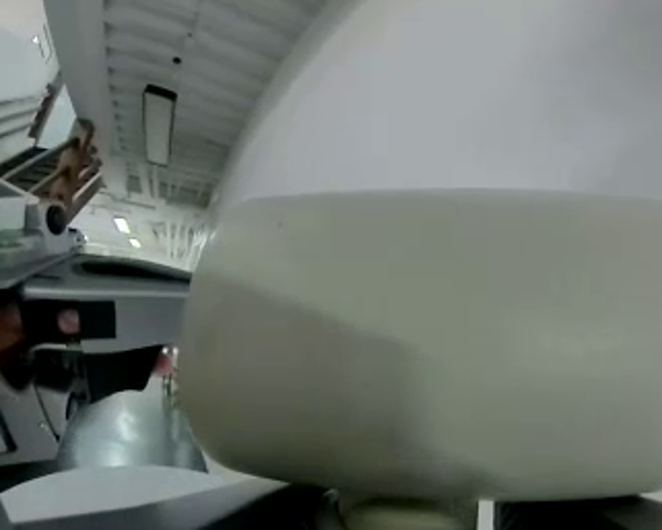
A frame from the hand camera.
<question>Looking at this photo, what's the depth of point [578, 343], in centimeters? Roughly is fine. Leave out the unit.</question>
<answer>4</answer>
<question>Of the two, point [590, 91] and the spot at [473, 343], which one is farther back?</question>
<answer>point [590, 91]</answer>
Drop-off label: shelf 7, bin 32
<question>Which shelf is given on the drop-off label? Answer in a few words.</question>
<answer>Shelf 7</answer>
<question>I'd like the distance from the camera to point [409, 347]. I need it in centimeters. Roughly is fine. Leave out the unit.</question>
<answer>5</answer>
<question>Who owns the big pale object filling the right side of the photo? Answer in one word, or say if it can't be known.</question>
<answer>Unknown</answer>
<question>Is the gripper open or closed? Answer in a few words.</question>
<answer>Can't tell from this view</answer>
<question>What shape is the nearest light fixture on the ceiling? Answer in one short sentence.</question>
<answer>It is a long rectangle.</answer>
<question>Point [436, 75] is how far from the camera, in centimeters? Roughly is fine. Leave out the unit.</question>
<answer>42</answer>
